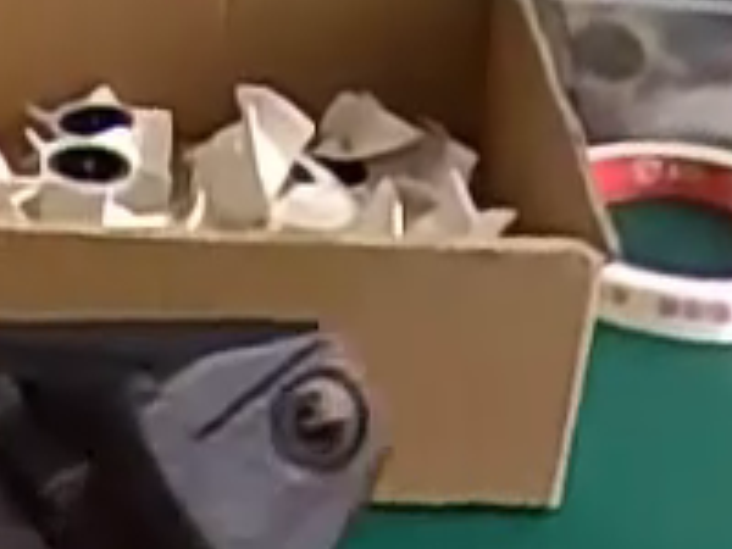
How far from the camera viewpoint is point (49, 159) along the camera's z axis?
1.836ft

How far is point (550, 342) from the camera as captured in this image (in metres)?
0.460

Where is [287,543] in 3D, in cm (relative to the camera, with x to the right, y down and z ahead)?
(-0.9, 2.9, 23.0)

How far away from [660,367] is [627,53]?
11.7 centimetres

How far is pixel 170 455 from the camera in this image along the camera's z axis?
0.733 ft

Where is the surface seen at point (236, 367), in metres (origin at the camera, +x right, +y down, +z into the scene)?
(-0.014, 0.010, 0.223)

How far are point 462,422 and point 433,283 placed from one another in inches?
1.32

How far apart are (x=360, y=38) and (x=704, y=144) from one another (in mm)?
110

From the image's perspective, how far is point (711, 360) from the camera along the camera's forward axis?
576mm

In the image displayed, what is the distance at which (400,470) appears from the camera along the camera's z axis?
0.476 meters

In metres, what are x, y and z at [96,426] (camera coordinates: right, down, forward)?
(-0.029, 0.017, 0.228)

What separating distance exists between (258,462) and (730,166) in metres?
0.445

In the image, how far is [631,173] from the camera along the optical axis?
2.134 ft

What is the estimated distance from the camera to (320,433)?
0.234 meters

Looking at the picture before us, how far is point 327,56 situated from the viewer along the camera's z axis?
66.3 centimetres

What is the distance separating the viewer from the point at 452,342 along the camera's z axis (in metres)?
0.448

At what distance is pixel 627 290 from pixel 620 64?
4.36 inches
